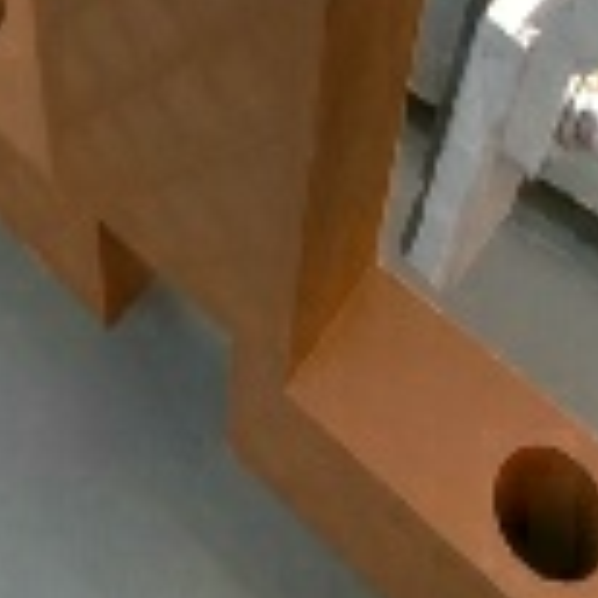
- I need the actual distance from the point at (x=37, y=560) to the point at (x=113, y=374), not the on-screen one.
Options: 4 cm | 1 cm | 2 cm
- 4 cm
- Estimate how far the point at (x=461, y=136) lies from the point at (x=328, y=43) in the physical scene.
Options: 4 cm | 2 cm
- 2 cm
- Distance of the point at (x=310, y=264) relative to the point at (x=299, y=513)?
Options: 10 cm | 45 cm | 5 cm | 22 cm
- 5 cm
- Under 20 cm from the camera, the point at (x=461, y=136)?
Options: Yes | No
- Yes
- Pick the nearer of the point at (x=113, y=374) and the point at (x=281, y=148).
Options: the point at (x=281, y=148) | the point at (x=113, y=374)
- the point at (x=281, y=148)
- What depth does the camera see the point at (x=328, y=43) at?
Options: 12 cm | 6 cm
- 12 cm
